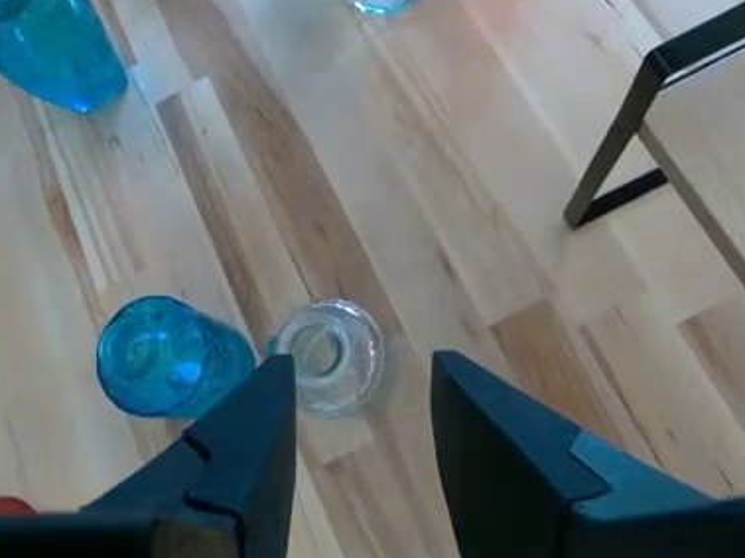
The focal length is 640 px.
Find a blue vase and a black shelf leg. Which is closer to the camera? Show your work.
Blue vase: pixel (162, 353), depth ≈ 31.6 cm
Black shelf leg: pixel (608, 150), depth ≈ 27.6 cm
Compare the depths: 27.6 < 31.6
Answer: black shelf leg
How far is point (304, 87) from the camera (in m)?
0.444
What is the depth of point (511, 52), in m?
0.415
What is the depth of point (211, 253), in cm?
42.8
